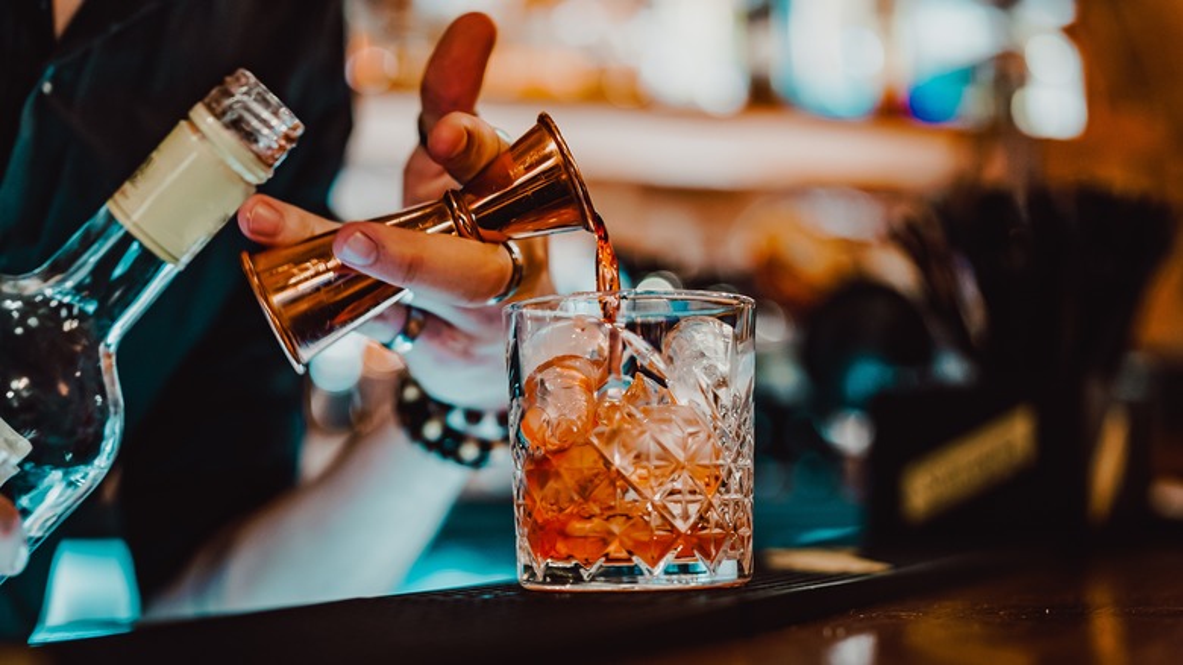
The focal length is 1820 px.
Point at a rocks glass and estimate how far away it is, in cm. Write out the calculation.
Location: (633, 439)
Edge pixels: (633, 293), (633, 588)
Size in pixels = 588 - 293 = 295 px
Real size: about 9.5 cm
Depth = focal length * real size / size in pixels = 1820 * 9.5 / 295 = 58.6 cm
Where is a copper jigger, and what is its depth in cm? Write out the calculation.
Location: (464, 211)
Edge pixels: (267, 315), (574, 166)
Size in pixels = sqrt((574 - 267)^2 + (315 - 166)^2) = 341 px
Real size: about 11.3 cm
Depth = focal length * real size / size in pixels = 1820 * 11.3 / 341 = 60.3 cm
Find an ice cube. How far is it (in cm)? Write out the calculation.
Location: (701, 363)
Edge pixels: (695, 316), (706, 416)
Size in pixels = sqrt((706 - 695)^2 + (416 - 316)^2) = 101 px
Real size: about 3.3 cm
Depth = focal length * real size / size in pixels = 1820 * 3.3 / 101 = 59.5 cm
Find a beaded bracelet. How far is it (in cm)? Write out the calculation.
Location: (449, 425)
Edge pixels: (398, 403), (507, 444)
Size in pixels = sqrt((507 - 398)^2 + (444 - 403)^2) = 116 px
Real size: about 5.1 cm
Depth = focal length * real size / size in pixels = 1820 * 5.1 / 116 = 80.0 cm
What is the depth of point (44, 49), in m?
0.785
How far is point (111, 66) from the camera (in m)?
0.796
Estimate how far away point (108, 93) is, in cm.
79.8
